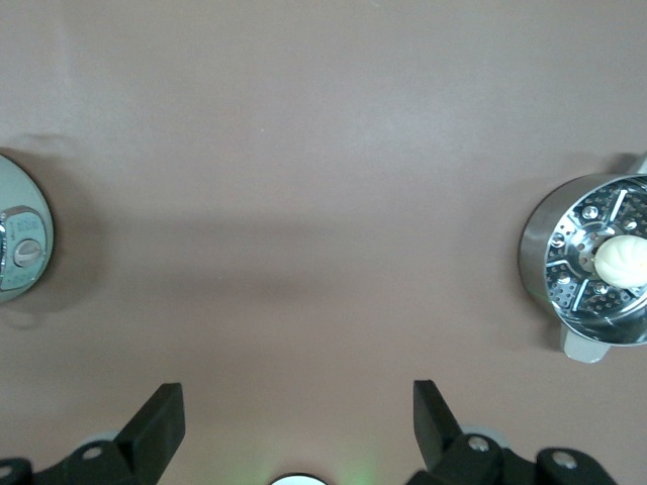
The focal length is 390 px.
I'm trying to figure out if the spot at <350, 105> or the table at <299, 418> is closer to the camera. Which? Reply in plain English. Looks like the spot at <350, 105>.
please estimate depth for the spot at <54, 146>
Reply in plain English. That's 59.9 cm.
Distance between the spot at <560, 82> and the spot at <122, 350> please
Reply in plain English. Around 80.3 cm, point to point.
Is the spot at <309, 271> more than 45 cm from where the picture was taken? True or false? True.
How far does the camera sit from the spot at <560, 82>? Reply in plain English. About 54.9 cm.
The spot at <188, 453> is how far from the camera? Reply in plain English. I'd say 70.0 cm.
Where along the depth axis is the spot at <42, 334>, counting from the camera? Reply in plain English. It's about 66.5 cm away.
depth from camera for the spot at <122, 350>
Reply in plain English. It's 66.4 cm away.
